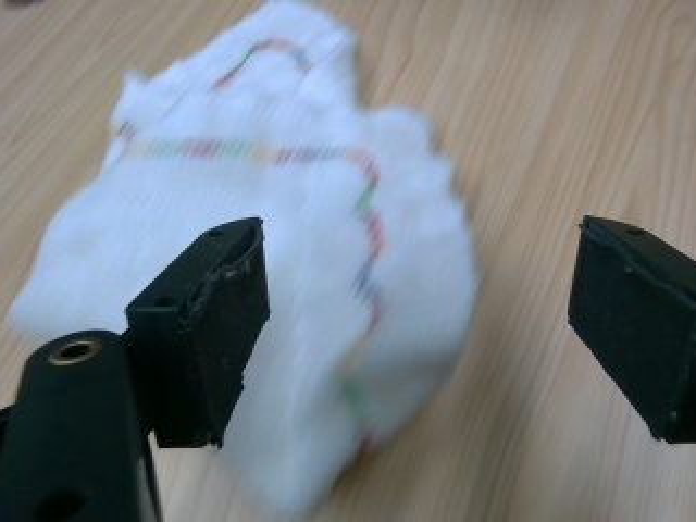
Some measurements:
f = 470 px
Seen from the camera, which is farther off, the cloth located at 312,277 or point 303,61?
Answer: Point 303,61.
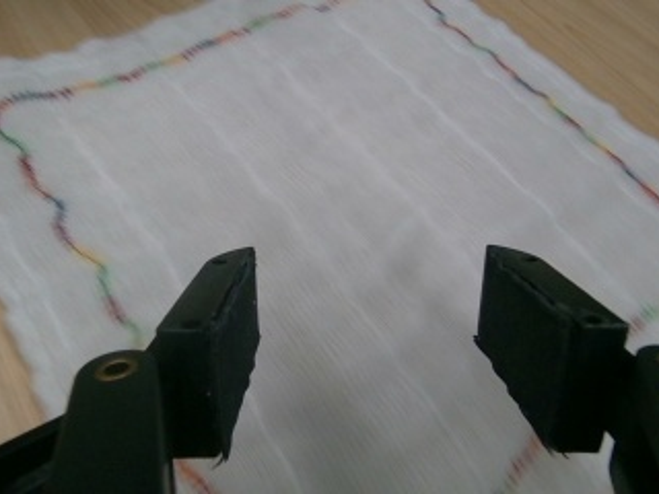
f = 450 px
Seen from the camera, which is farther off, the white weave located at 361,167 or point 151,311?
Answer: The white weave located at 361,167.
